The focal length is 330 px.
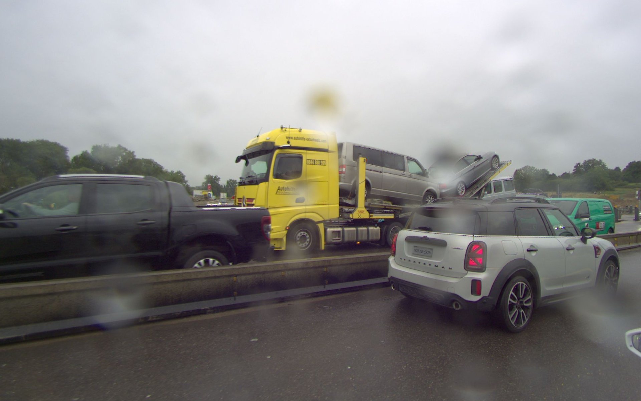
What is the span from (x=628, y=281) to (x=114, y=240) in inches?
361

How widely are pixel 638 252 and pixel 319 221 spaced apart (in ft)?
33.7

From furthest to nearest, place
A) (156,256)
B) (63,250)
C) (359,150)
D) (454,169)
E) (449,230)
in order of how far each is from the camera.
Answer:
(454,169) > (359,150) > (156,256) > (63,250) > (449,230)

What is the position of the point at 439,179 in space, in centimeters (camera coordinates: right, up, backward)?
(472, 89, -1325)

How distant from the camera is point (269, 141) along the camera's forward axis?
33.9ft

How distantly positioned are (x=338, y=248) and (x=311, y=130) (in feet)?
11.8

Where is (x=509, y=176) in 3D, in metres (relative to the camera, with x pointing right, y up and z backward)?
(9.02, 1.21, -15.92)

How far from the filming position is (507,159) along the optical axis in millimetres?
15852

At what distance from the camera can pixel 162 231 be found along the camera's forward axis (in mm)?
4790

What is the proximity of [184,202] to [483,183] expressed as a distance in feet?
43.0

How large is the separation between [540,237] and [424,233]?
186 cm

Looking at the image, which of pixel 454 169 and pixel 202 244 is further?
pixel 454 169

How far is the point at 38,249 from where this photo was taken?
4.12 meters

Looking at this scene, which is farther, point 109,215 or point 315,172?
point 315,172

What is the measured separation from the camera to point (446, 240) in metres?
3.56

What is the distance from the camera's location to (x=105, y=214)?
4465 millimetres

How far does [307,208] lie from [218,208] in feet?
14.9

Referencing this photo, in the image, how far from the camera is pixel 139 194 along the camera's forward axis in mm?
4784

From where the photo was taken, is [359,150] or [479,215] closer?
[479,215]

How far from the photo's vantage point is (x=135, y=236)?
4612mm

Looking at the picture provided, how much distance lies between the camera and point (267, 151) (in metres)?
10.6

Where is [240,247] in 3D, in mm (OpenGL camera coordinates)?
(-1349, -704, -5364)

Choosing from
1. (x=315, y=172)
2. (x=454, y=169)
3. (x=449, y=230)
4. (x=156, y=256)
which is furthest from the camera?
(x=454, y=169)
